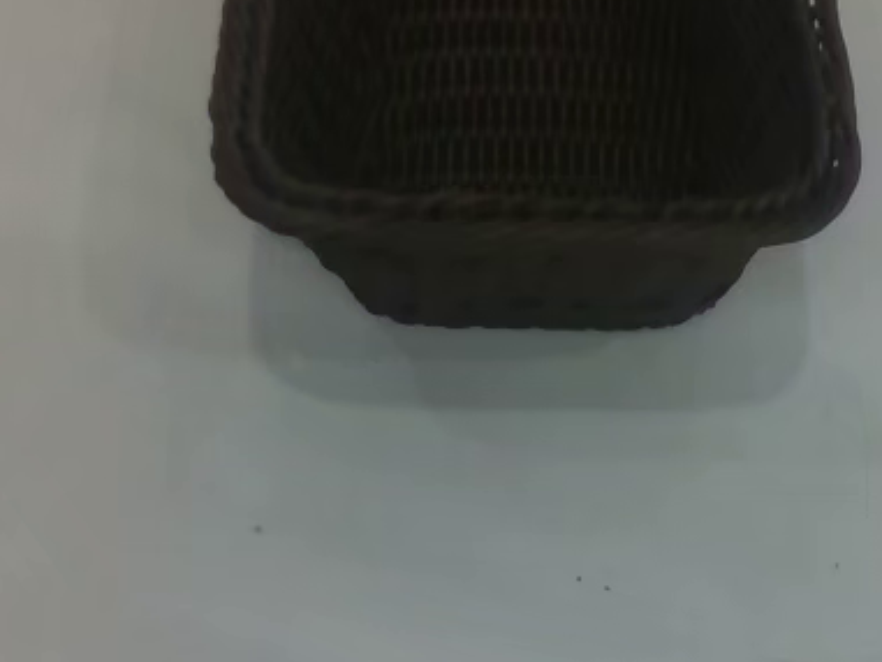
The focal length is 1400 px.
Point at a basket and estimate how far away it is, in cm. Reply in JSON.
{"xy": [542, 84], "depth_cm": 56.4}
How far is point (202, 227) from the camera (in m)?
0.520
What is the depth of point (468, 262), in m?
0.433
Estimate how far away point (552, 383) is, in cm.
49.8
